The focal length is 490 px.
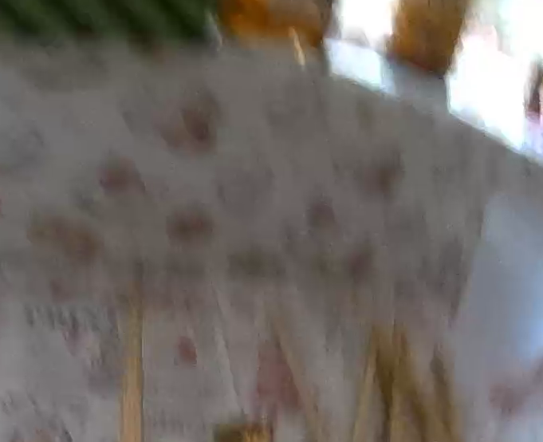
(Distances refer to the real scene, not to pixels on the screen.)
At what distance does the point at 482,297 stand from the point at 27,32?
307 millimetres

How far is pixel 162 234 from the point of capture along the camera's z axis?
298 millimetres

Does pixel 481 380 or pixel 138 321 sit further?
pixel 481 380

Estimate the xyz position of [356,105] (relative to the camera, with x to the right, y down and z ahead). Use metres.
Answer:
(0.055, -0.072, 0.298)

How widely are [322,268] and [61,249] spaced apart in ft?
0.60

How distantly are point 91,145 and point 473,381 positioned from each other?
286mm

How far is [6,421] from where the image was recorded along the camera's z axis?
0.17 metres

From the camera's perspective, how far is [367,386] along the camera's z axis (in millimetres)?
271

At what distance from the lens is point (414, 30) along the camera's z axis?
0.34m

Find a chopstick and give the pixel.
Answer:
[130, 416]

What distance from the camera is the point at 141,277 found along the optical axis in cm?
29.8

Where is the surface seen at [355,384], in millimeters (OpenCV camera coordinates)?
(51, 90, 270)

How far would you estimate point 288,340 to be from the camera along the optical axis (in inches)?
11.25

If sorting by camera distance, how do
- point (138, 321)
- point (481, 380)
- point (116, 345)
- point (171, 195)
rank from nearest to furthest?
point (116, 345) → point (138, 321) → point (171, 195) → point (481, 380)

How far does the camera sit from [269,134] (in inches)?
11.32

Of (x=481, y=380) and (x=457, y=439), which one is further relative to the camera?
(x=481, y=380)

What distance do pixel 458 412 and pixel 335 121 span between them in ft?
0.62

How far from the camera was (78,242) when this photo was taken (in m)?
0.28
